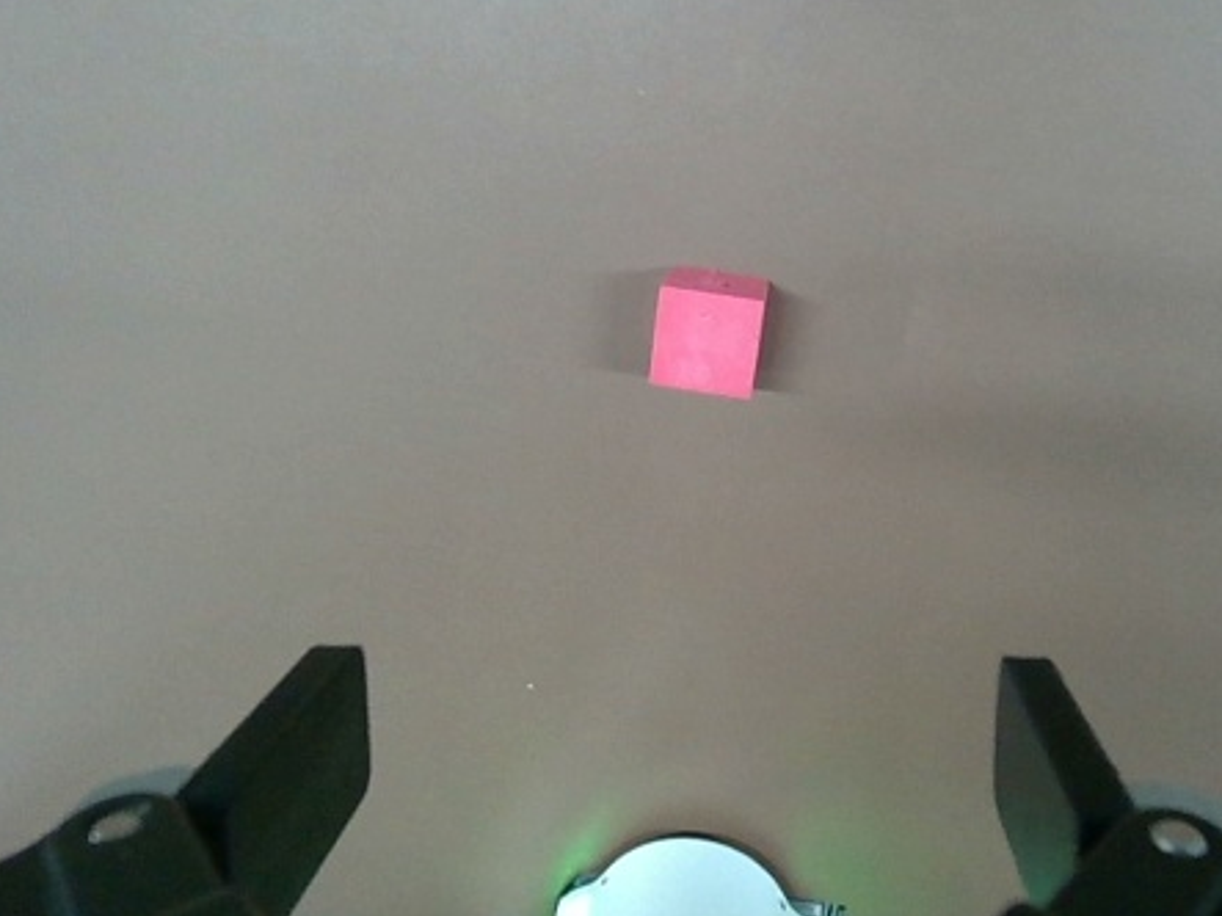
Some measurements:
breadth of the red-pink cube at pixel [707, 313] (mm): 58
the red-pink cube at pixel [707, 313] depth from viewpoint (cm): 60.8
